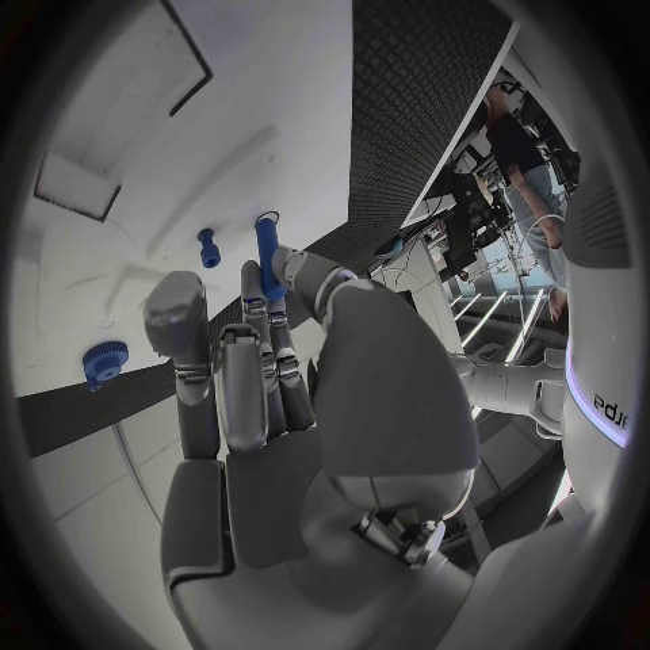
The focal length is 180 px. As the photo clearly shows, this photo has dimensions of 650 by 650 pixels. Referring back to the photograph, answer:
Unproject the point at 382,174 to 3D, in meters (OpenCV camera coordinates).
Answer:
(0.071, -0.140, 0.181)

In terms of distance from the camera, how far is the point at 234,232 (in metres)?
0.14

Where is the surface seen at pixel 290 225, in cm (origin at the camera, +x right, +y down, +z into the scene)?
(-3.3, -8.1, 17.8)

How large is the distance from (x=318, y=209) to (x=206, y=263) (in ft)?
0.40

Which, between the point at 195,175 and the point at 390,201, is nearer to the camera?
the point at 195,175

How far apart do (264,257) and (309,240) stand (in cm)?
12.0

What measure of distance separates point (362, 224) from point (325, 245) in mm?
72

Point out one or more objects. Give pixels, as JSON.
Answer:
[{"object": "small blue peg", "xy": [270, 256]}]

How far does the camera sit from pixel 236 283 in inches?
8.67

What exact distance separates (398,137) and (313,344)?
147.3 centimetres

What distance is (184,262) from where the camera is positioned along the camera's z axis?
0.12 m

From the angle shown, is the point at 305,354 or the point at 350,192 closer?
the point at 350,192

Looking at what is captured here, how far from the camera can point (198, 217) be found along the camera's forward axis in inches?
3.84

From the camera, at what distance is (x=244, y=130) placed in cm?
7.0

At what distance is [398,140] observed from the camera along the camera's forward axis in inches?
5.32

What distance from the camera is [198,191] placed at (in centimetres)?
8.2

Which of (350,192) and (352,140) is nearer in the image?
(352,140)

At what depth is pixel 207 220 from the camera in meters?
0.10
